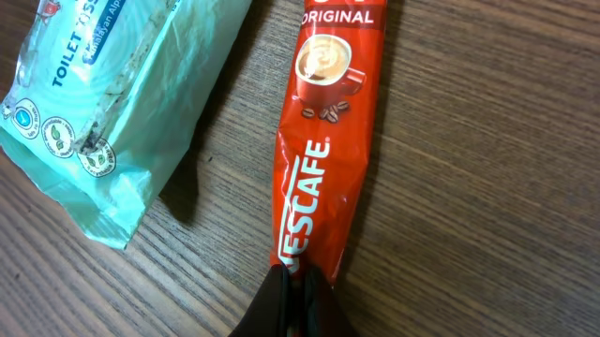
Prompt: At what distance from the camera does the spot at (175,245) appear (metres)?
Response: I'd say 0.124 m.

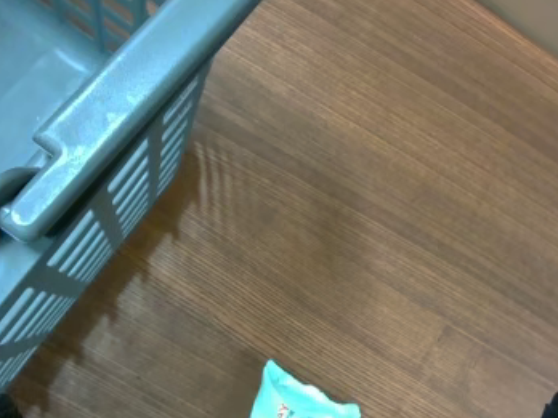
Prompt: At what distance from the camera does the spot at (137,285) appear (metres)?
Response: I'd say 0.379 m.

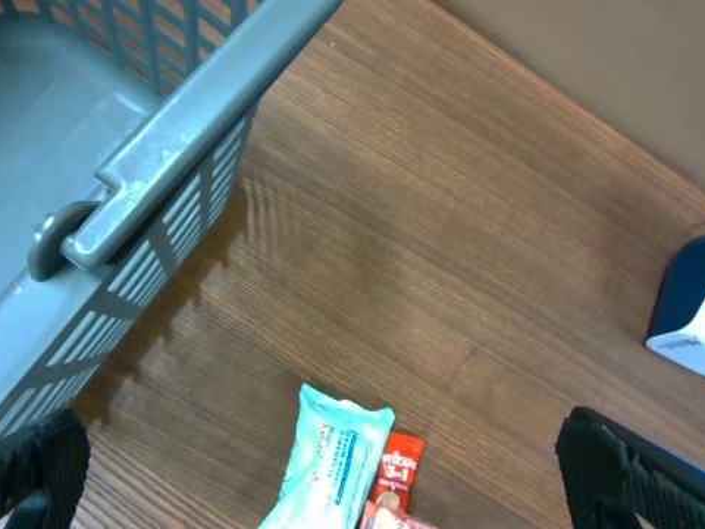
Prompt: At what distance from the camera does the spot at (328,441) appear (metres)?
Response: I'd say 0.364 m.

